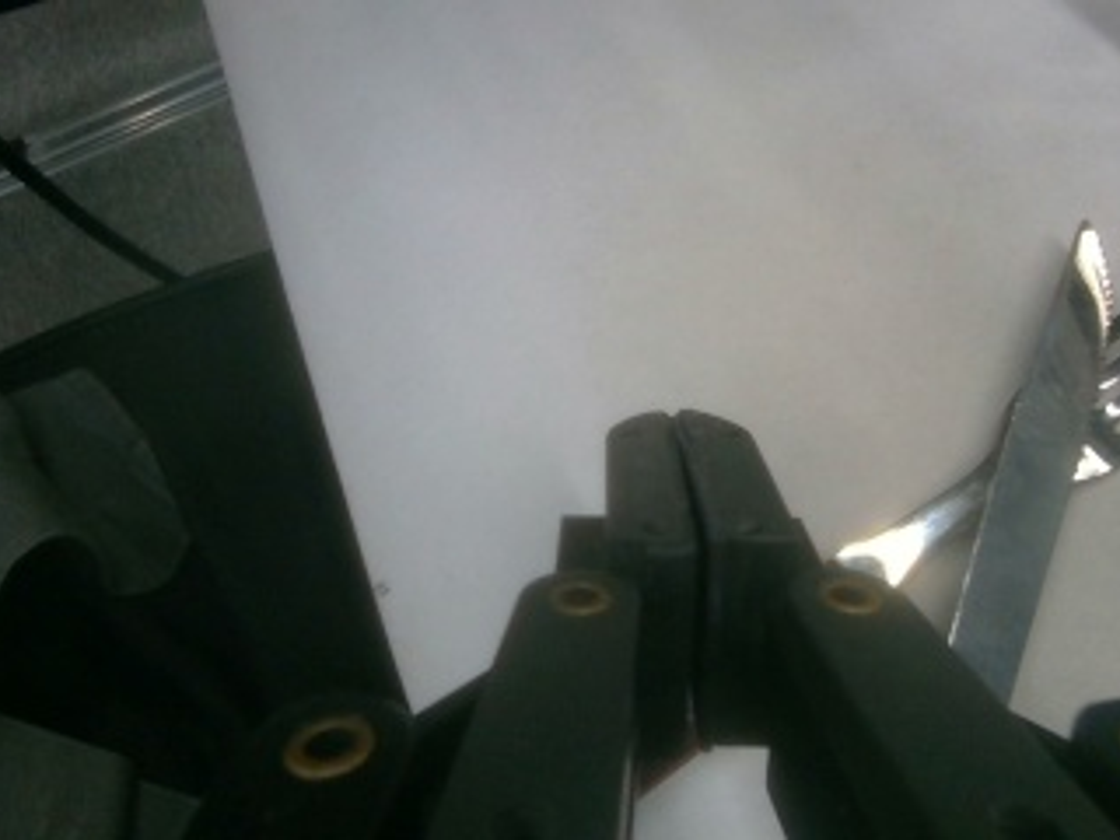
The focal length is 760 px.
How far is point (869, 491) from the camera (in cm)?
15.5
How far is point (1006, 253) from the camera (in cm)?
17.3
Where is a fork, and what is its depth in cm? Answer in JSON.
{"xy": [887, 554], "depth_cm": 14.9}
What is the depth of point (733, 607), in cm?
7.6
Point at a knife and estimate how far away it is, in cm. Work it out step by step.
Position in the image: (1041, 446)
Opposite edges: (997, 449), (1071, 469)
Size in pixels = sqrt((1071 - 997)^2 + (469 - 449)^2) = 77 px
Actual size ≈ 1.5 cm
Depth = focal length * actual size / size in pixels = 760 * 1.5 / 77 = 14.8 cm
